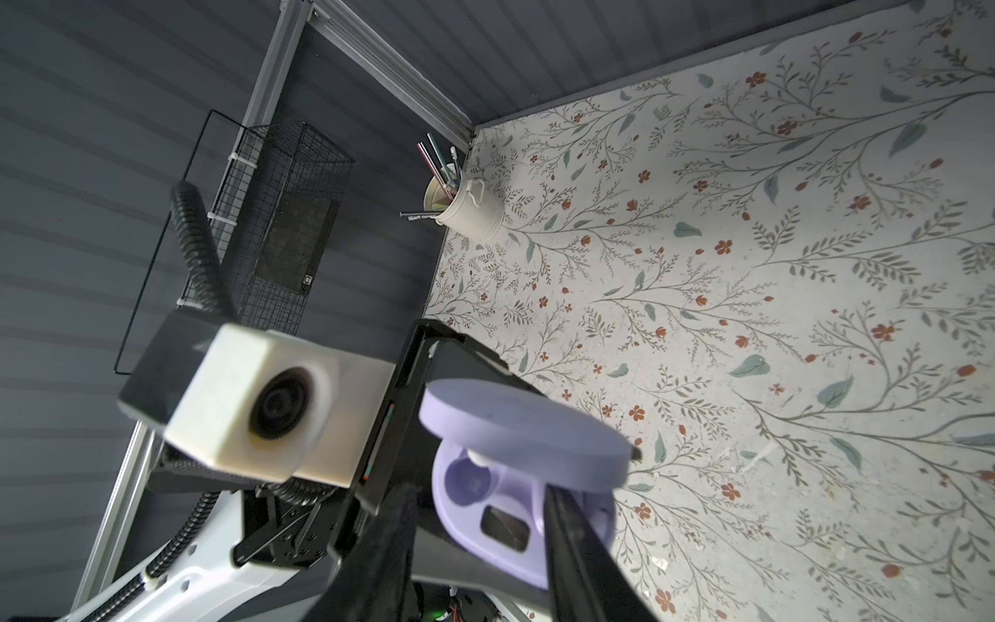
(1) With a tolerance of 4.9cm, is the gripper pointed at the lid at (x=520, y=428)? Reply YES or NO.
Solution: YES
